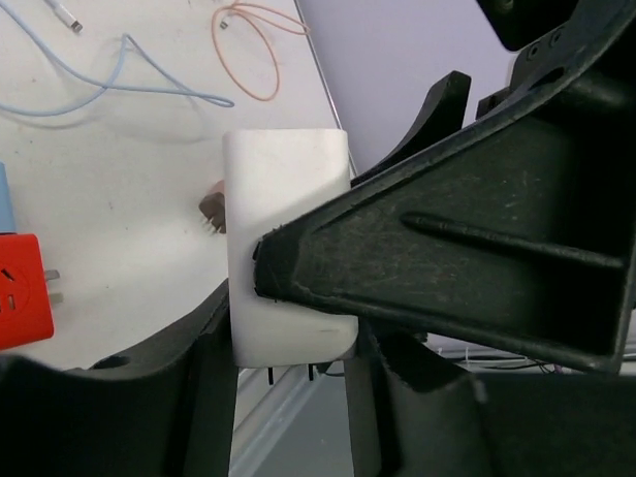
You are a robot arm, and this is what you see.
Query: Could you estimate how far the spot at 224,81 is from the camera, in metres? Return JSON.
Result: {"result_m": 0.477}
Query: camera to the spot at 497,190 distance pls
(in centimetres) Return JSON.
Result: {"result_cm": 9.2}
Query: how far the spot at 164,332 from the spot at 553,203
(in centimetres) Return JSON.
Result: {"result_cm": 9.6}
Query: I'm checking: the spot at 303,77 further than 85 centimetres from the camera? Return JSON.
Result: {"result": false}
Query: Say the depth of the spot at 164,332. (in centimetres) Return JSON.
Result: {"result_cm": 9.3}
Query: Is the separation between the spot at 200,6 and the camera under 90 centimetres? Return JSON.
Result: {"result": true}
